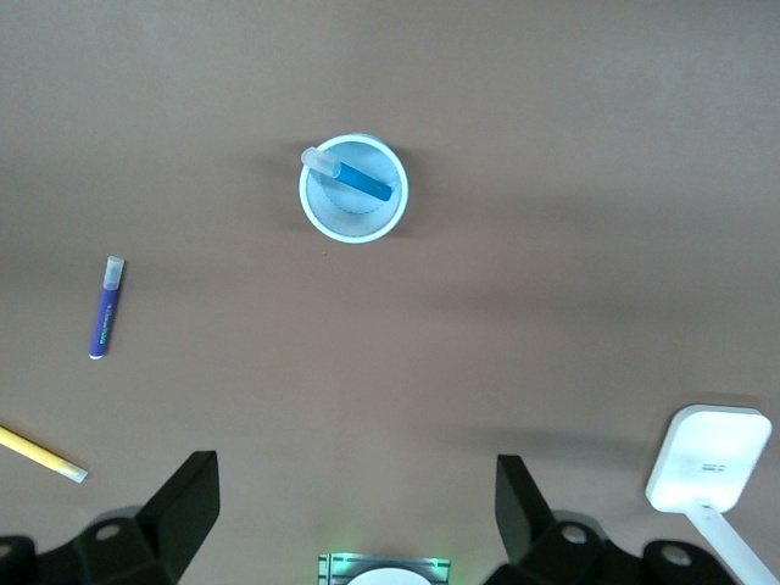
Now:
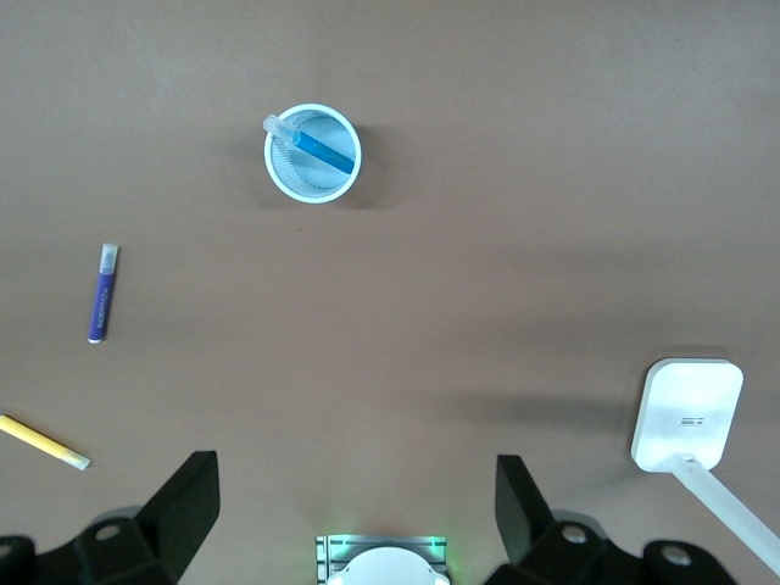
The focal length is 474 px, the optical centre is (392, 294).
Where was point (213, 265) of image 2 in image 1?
[229, 285]
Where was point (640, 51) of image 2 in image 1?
[716, 88]
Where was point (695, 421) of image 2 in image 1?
[716, 467]
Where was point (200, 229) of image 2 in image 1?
[216, 247]
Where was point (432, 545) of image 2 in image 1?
[434, 565]
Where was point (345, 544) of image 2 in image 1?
[346, 560]
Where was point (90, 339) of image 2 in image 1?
[91, 355]
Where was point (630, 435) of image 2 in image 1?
[647, 476]
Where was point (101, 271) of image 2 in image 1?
[105, 286]
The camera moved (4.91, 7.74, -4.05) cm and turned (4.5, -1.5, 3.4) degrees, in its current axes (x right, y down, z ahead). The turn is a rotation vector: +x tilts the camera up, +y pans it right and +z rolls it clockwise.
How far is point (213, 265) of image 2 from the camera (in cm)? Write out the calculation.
Same point in image 1: (229, 285)
Lens distortion: small
Corrected for the turn = (229, 285) rotated by (-4.5, 1.5, -3.4) degrees = (243, 331)
Parallax in y = 331 - 265 = 66 px
Pixels from centre = 331 - 294 = 37 px
Depth = (focal length * move down - pixels from centre * move ahead) / parallax = (474 * 7.74 - 37 * (-4.05)) / 66 = (3668.76 - (-149.85)) / 66 = 3818.61 / 66 = 57.9 cm
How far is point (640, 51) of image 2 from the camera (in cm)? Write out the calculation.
Same point in image 1: (716, 88)
Lens distortion: small
Corrected for the turn = (716, 88) rotated by (-4.5, 1.5, -3.4) degrees = (712, 109)
Parallax in x = 712 - 640 = 72 px
Pixels from centre = 712 - 392 = 320 px
Depth = (focal length * move right - pixels from centre * move ahead) / parallax = (474 * 4.91 - 320 * (-4.05)) / 72 = (2327.34 - (-1296)) / 72 = 3623.34 / 72 = 50.3 cm
